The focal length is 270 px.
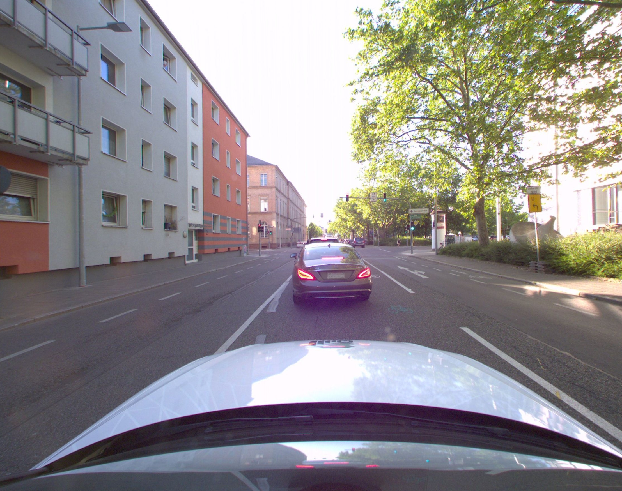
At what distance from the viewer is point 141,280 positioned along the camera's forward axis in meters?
11.0

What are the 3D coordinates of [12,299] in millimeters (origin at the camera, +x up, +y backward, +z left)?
(-1406, -7817, 7943)

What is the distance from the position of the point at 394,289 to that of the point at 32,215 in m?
11.0

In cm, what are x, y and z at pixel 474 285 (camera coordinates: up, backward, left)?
(-127, -849, -525)

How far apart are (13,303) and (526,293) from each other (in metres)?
13.3

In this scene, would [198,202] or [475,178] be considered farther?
[198,202]

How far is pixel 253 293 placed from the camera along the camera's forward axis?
26.8 ft

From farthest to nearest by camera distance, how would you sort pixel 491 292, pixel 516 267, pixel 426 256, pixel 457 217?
1. pixel 457 217
2. pixel 426 256
3. pixel 516 267
4. pixel 491 292

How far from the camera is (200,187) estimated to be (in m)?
18.4

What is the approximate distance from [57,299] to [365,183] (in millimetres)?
46649

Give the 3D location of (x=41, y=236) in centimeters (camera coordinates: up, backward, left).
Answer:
(28, -853, 792)

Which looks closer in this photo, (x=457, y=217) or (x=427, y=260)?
(x=427, y=260)

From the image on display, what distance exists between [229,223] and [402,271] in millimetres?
16203

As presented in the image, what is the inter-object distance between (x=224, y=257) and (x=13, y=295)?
1460cm

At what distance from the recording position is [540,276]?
9.58 metres

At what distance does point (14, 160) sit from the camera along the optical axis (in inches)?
308

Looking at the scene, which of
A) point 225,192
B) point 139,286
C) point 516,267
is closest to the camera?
point 139,286

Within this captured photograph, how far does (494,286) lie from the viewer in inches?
329

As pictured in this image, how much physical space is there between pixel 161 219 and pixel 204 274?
12.0ft

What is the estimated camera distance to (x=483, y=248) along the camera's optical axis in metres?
15.4

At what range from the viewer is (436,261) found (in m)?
17.4

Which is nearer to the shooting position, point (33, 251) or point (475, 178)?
point (33, 251)

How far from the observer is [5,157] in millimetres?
7581
